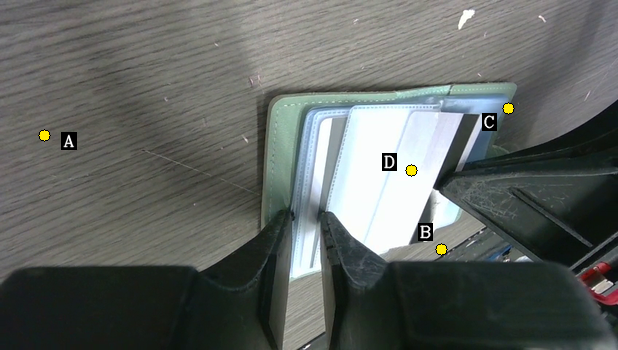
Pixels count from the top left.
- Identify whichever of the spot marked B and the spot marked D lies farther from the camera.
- Looks like the spot marked B.
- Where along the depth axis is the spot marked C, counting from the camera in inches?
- 7.9 inches from the camera.
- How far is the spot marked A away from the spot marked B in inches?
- Close to 10.4 inches.
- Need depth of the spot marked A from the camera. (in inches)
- Approximately 3.5 inches.
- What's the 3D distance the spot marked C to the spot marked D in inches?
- Estimated: 3.5 inches.
